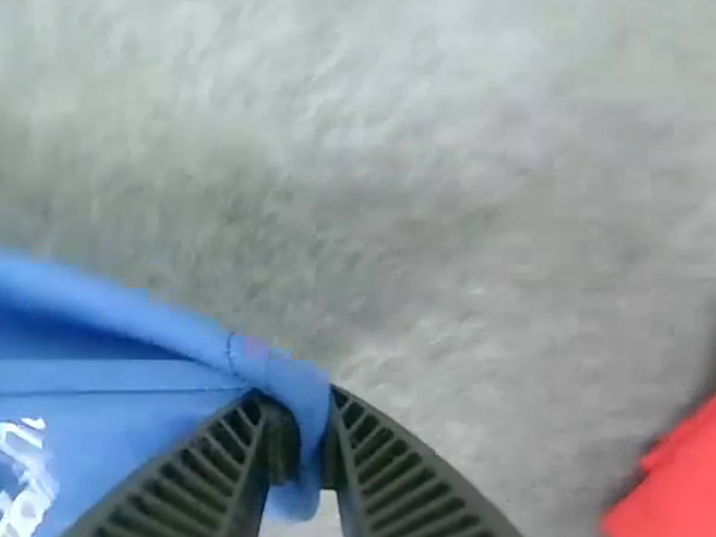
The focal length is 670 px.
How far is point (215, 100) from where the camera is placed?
32.3 centimetres

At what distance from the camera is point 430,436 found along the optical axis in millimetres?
303

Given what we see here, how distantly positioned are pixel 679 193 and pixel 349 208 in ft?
0.52

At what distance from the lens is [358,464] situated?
111 mm

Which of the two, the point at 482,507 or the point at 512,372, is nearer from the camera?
the point at 482,507

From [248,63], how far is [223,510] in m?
0.27

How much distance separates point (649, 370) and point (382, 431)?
0.775 feet

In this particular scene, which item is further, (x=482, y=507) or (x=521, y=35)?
(x=521, y=35)

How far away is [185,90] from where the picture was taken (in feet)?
1.06

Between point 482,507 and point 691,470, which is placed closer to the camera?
point 482,507

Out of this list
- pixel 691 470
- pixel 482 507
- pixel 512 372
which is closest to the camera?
pixel 482 507

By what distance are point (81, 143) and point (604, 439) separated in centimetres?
27.8

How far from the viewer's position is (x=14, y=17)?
324mm

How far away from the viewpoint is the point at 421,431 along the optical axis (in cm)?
30.3

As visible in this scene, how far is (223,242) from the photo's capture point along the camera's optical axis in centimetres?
31.3

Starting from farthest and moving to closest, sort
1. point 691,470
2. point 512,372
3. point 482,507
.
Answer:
1. point 512,372
2. point 691,470
3. point 482,507

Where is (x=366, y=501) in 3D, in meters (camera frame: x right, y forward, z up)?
(0.001, 0.098, -0.034)

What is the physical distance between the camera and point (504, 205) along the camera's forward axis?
0.32 m

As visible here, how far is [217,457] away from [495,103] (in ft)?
0.85

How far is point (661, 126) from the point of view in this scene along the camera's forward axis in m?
0.33

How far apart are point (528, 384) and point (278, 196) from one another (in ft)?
0.48

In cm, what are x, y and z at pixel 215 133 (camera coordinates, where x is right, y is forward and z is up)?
(-6.8, 32.1, 6.4)

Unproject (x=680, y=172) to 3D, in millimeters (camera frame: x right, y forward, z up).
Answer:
(155, 327, 46)
